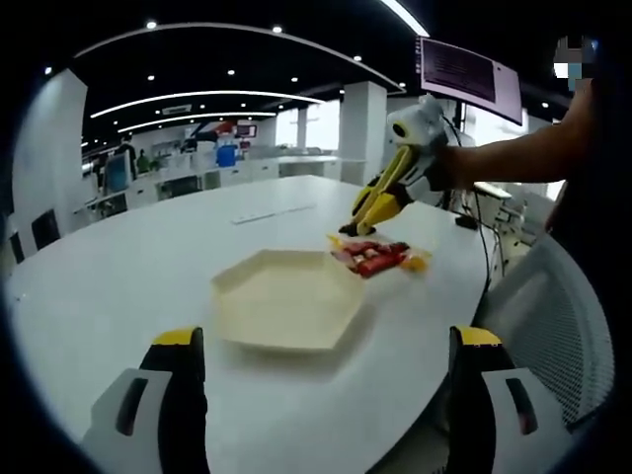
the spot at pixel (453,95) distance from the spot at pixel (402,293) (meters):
0.927
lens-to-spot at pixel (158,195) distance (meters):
1.765
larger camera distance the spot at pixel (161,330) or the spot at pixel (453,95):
spot at pixel (453,95)
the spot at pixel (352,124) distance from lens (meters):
4.143
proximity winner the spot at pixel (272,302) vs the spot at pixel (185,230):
spot at pixel (272,302)
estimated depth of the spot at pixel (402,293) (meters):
0.309
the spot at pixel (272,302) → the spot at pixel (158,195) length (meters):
2.413
